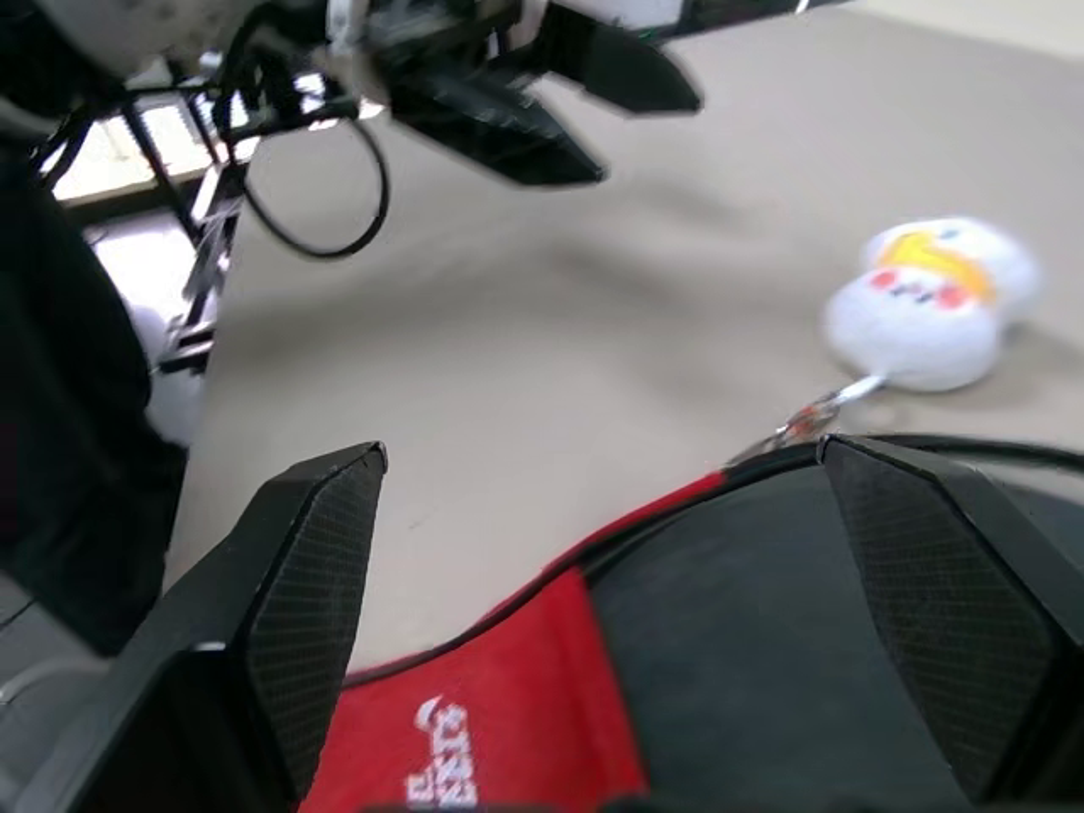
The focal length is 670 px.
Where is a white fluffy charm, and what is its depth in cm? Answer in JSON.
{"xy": [920, 322], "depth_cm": 22.4}
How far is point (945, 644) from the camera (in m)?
0.073
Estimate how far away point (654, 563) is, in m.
0.186
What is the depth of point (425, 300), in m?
0.323
